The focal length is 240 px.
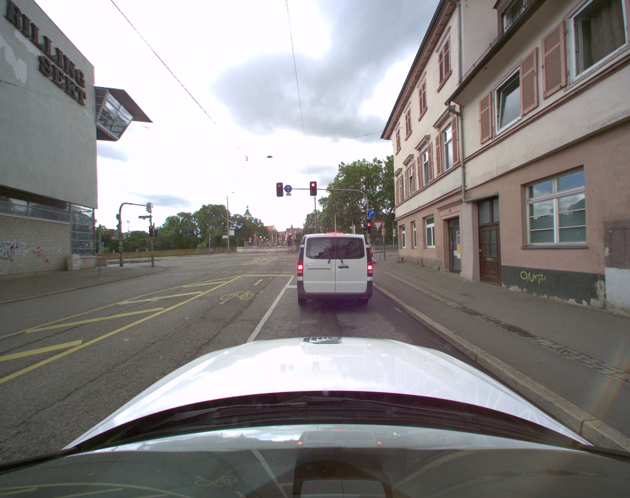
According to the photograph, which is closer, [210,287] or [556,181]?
[556,181]

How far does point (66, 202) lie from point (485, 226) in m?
23.8

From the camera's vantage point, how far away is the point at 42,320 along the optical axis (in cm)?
519

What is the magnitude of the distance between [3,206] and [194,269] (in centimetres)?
966

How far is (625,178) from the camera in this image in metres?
4.50

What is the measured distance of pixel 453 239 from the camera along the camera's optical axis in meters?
11.3

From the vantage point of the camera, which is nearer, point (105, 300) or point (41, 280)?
point (105, 300)

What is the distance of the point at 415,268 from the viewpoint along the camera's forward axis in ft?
44.4

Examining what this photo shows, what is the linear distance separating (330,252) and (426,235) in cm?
1041

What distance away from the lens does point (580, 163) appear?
5.27m

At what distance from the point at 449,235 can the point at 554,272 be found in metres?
5.51

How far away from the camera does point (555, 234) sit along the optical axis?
6.04m

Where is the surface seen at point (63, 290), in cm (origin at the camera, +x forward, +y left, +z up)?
(974, 1057, -174)

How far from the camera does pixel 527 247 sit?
21.7ft

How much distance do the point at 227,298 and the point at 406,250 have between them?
44.8 feet

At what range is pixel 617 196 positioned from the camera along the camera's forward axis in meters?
4.62

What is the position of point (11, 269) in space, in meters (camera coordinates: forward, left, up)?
(12.86, 16.82, -1.16)

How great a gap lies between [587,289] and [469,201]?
15.6 ft

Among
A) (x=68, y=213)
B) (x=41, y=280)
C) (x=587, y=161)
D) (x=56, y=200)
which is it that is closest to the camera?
(x=587, y=161)

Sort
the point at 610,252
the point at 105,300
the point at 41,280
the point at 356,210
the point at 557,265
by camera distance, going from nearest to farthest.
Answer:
the point at 610,252 → the point at 557,265 → the point at 105,300 → the point at 41,280 → the point at 356,210

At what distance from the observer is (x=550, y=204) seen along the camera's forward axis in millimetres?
6220

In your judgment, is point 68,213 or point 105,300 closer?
point 105,300

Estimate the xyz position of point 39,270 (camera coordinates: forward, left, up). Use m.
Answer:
(14.50, 17.23, -1.40)
